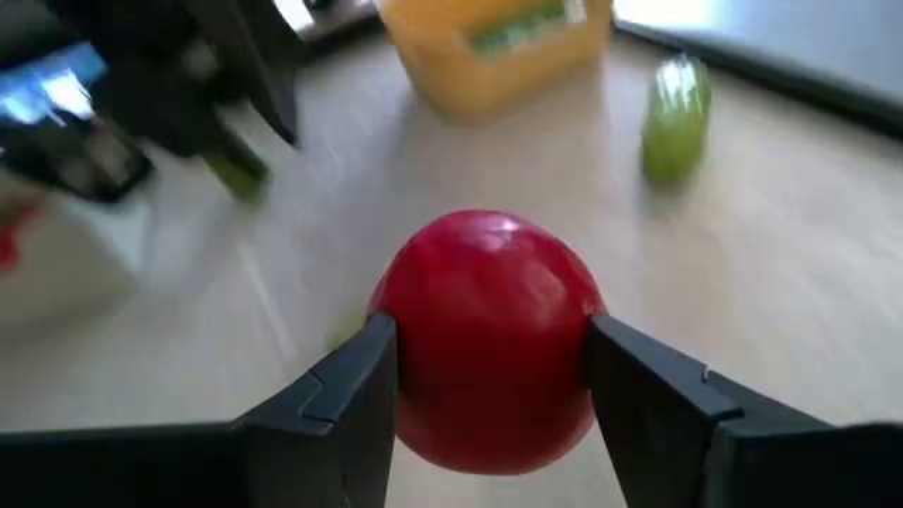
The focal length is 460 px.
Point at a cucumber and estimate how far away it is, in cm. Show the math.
Pixel: (675, 127)
Endpoints: (647, 115), (706, 127)
Size in pixels = sqrt((706 - 647)^2 + (127 - 115)^2) = 60 px
Real size ≈ 3.8 cm
Distance from the camera = focal length * real size / size in pixels = 460 * 3.8 / 60 = 29.1 cm
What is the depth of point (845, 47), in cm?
39.2
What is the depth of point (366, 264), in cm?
32.4
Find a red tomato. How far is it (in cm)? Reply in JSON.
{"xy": [487, 294], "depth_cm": 9.9}
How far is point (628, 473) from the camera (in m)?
0.082
